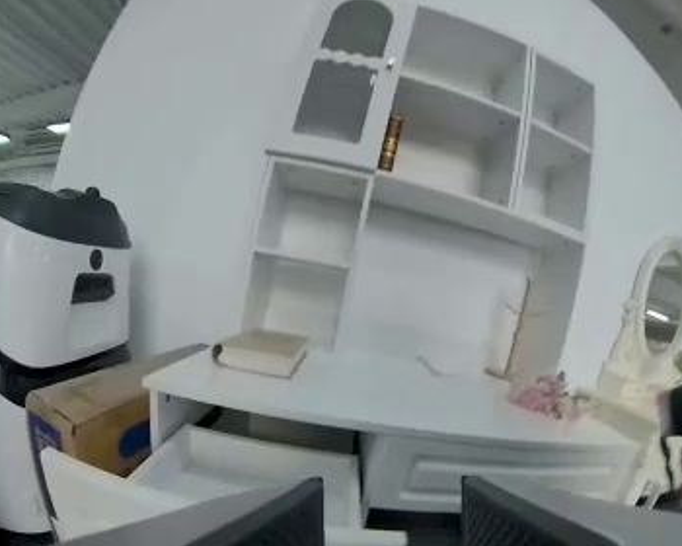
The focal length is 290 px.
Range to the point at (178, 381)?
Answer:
42.8 centimeters.
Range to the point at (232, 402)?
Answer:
40.5 centimeters.
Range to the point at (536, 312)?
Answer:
90.0 centimeters.
